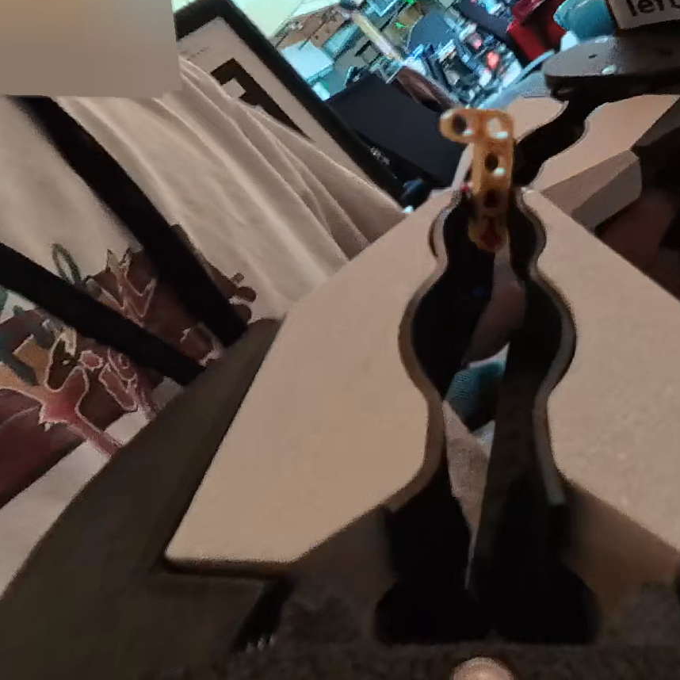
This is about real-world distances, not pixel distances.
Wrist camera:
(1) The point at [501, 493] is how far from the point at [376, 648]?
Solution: 0.303 metres
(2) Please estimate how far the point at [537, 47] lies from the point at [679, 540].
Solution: 3.414 metres
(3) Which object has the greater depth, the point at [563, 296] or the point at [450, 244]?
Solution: the point at [450, 244]
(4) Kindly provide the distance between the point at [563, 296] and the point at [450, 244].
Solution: 0.029 metres
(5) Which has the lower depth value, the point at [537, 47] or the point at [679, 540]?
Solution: the point at [679, 540]
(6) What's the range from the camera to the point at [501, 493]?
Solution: 0.342 metres
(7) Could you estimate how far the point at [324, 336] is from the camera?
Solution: 0.096 metres
